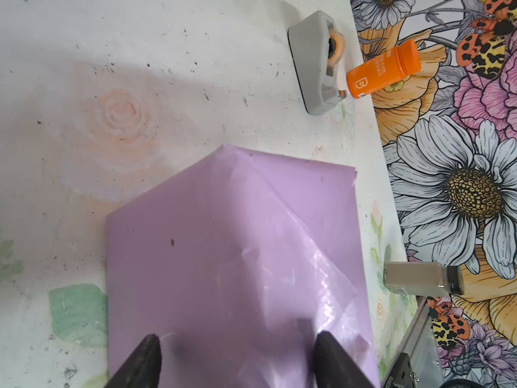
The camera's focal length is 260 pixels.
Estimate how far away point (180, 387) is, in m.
0.09
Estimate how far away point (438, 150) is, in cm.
57.9
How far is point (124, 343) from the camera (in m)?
0.14
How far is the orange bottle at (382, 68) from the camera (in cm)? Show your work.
Actual size ≈ 5.2 cm
Edge pixels: (377, 56), (390, 84)
Size in the image = √((390 − 377)² + (84 − 56)²) = 31 px
Depth = focal length × actual size ÷ size in the image = 260 × 5.2 ÷ 31 = 43.6 cm
